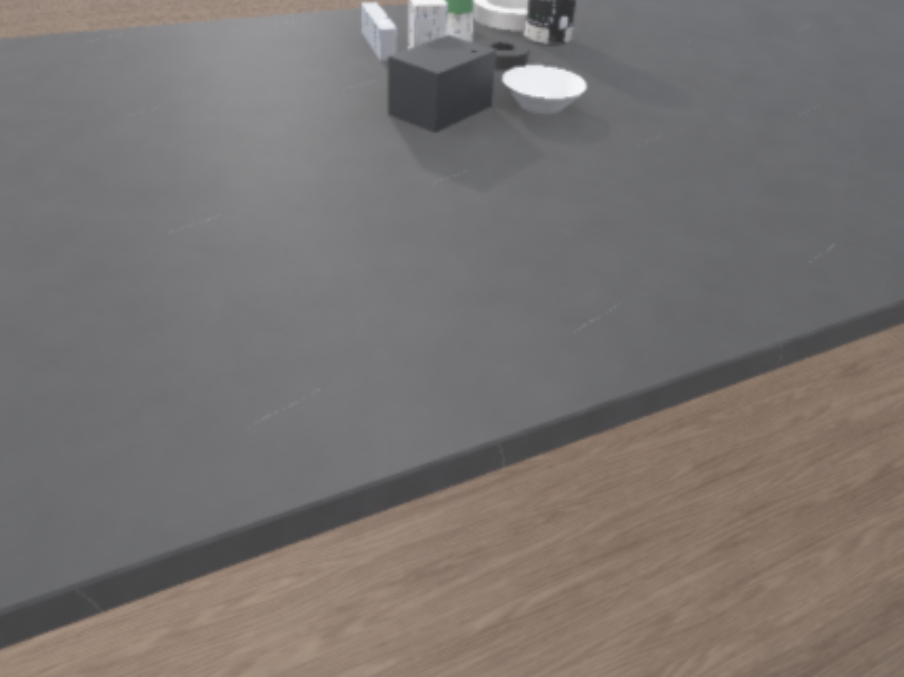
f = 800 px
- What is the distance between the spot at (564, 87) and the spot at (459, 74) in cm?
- Around 16 cm
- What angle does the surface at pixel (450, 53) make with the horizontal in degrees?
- Around 1 deg
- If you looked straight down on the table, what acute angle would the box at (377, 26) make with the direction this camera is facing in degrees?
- Around 20 deg
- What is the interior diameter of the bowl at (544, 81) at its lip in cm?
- Around 9 cm
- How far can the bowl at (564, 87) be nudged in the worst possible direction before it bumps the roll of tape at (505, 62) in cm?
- Around 7 cm
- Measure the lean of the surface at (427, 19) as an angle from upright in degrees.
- Around 0 deg
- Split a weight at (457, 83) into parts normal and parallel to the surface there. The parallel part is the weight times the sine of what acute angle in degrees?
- Around 90 deg
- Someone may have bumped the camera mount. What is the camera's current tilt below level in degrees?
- Around 39 deg
